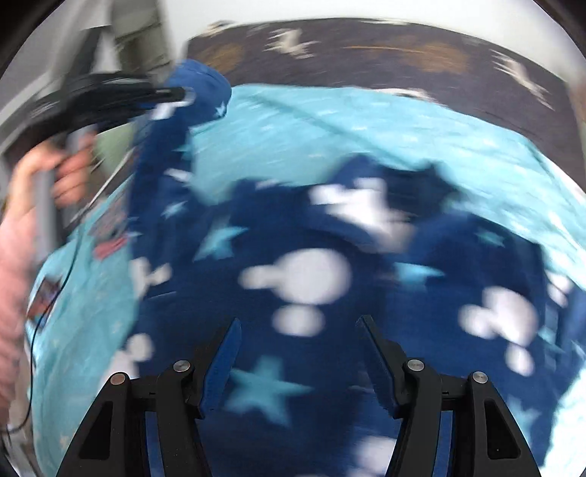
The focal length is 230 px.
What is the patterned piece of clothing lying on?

It is lying on a turquoise patterned cover.

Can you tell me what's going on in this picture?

A dark navy garment with star shapes and pale patches is spread over a turquoise patterned cover, while a hand at the left holds a black gripping tool by one of its sleeves.

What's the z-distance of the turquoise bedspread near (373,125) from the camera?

19.8 inches

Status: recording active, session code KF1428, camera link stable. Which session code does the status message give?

The session code is KF1428.

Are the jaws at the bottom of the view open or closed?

They are open.

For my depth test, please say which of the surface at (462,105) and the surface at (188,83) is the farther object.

the surface at (462,105)

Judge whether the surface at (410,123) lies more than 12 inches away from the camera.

yes

